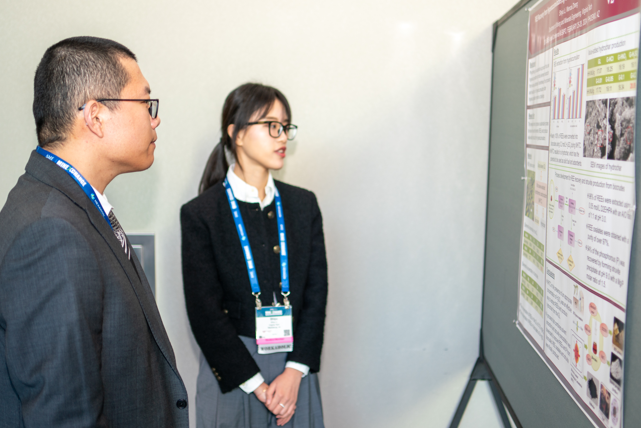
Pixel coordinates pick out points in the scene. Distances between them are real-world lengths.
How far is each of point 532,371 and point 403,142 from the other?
1.09 meters

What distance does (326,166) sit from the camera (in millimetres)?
2382

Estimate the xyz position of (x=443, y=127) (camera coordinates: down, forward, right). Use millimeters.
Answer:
(-356, 2336, 508)

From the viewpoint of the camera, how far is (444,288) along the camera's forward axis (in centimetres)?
241

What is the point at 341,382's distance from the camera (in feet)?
8.11

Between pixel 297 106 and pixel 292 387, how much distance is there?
1096 mm

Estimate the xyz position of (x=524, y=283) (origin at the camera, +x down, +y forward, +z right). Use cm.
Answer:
(21, 169, 61)

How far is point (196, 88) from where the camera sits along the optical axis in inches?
92.7

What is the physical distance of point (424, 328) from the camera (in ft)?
7.99

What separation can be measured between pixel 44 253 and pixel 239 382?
3.25 feet

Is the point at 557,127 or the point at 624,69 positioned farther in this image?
the point at 557,127

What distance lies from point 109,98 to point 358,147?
3.97ft

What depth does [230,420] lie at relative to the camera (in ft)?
6.60

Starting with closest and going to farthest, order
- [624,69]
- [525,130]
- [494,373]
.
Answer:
[624,69] < [525,130] < [494,373]

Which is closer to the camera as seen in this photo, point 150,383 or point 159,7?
point 150,383

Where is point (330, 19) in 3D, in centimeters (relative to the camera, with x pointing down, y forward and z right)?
(-78, 231, 4)

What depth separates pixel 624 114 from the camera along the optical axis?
101cm

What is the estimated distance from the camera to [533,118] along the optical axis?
1.61 metres

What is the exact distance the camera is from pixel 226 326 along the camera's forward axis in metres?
1.99

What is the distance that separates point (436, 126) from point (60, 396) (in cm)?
172

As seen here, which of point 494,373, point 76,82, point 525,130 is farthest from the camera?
point 494,373

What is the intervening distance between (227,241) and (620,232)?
1322 mm

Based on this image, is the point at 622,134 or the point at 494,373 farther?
the point at 494,373
